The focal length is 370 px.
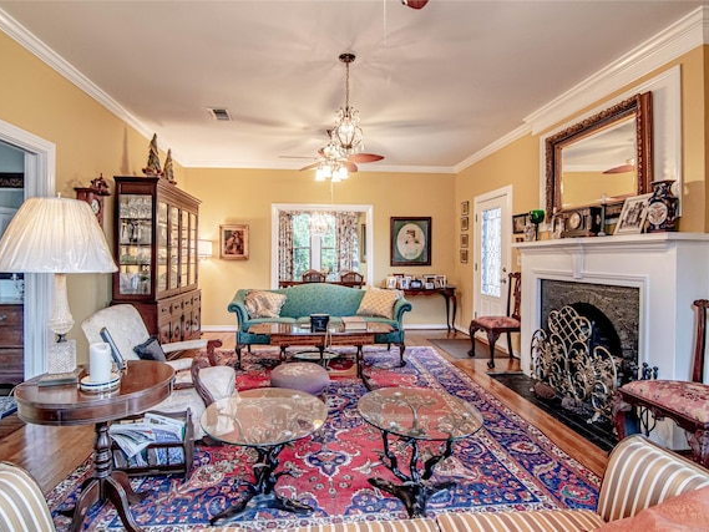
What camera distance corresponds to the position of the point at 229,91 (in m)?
3.61

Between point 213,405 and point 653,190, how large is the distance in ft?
11.2

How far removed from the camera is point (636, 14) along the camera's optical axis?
8.15ft

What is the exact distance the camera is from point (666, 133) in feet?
9.08

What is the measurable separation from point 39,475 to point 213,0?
3.04 metres

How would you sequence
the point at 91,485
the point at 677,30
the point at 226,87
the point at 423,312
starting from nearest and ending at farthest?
the point at 91,485 → the point at 677,30 → the point at 226,87 → the point at 423,312

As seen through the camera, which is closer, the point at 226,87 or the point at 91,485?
the point at 91,485

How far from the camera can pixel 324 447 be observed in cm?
252

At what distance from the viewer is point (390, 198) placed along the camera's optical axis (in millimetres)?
6654

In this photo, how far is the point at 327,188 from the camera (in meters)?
6.50

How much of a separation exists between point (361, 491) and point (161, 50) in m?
3.41

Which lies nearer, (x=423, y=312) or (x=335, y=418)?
(x=335, y=418)

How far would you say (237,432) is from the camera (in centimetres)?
188

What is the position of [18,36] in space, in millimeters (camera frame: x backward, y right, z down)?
(-2627, -2386, -1625)

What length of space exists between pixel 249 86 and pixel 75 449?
320 centimetres

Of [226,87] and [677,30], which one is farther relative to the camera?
[226,87]

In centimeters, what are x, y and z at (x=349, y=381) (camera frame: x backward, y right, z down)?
(-390, -5, 121)

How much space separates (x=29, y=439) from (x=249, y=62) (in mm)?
3259

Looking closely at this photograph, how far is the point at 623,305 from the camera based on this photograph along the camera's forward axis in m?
2.92

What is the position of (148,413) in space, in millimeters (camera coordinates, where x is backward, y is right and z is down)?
(-2165, -1198, 856)

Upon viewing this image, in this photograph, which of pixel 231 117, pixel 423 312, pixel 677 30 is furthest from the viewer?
pixel 423 312

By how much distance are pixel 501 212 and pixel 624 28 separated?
9.00ft

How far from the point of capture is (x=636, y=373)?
110 inches
